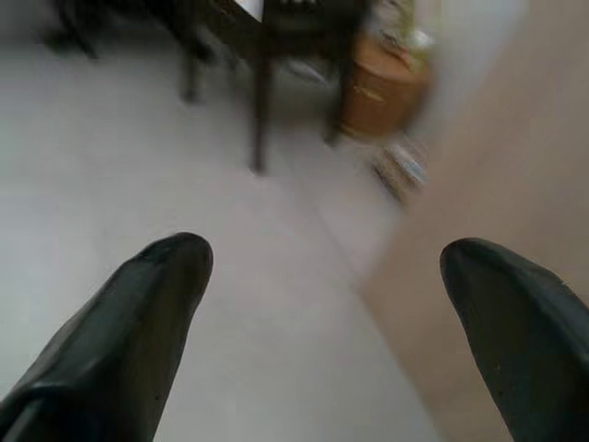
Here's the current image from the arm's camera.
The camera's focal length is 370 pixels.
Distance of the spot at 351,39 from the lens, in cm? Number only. 96
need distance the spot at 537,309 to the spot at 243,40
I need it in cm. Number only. 89
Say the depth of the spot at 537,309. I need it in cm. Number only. 7
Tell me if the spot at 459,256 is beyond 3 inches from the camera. yep
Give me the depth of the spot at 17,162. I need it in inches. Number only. 35
